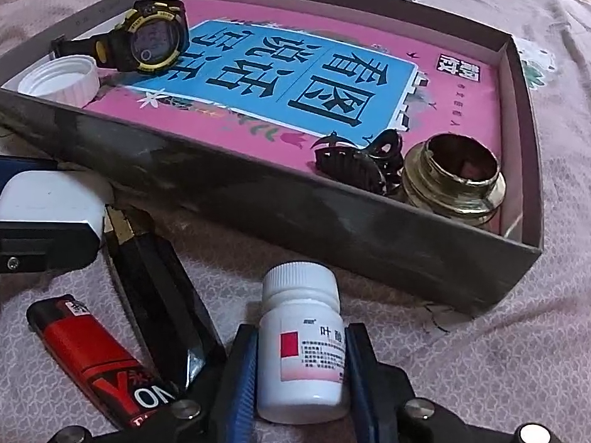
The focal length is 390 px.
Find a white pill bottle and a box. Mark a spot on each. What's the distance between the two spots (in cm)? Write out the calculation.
White pill bottle: pixel (302, 330), depth ≈ 10.3 cm
Box: pixel (250, 178), depth ≈ 12.0 cm
Difference in the image plane ≈ 4.7 cm
Depth difference = 12.0 − 10.3 = 1.7 cm
Distance = √(difference in the image plane² + depth difference²) = √(4.7² + 1.7²) = 5.0 cm
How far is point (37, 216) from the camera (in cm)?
13.4
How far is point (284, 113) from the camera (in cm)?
18.2
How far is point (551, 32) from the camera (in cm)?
36.0
